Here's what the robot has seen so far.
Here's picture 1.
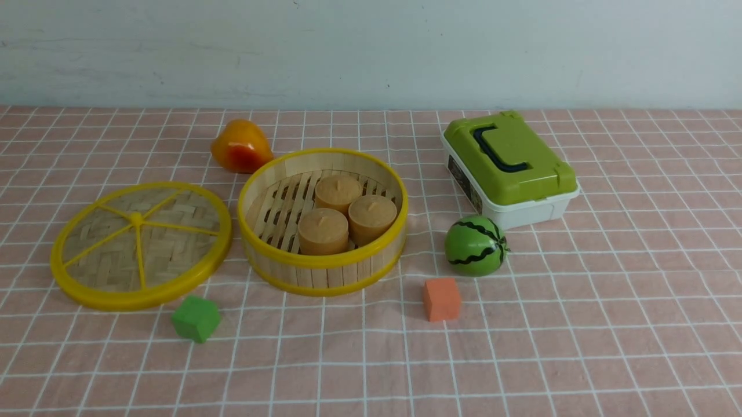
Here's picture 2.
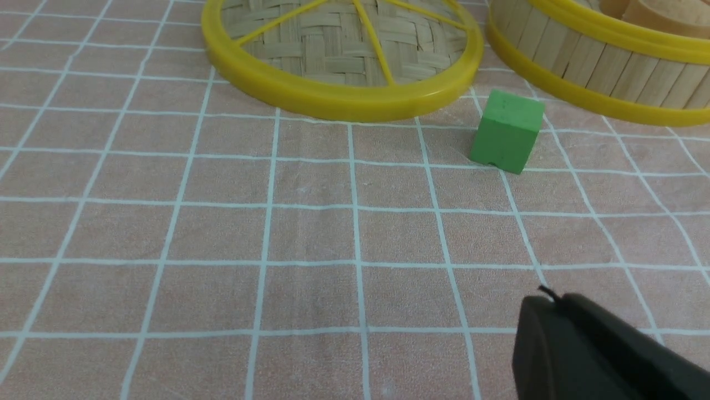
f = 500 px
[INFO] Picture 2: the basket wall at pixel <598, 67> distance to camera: 36 cm
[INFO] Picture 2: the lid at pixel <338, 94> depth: 33 cm
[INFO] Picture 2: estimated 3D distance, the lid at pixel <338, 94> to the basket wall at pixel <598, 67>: 19 cm
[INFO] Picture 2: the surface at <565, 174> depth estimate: 33 cm
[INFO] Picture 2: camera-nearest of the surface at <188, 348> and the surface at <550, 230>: the surface at <188, 348>
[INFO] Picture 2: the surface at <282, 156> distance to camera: 31 cm
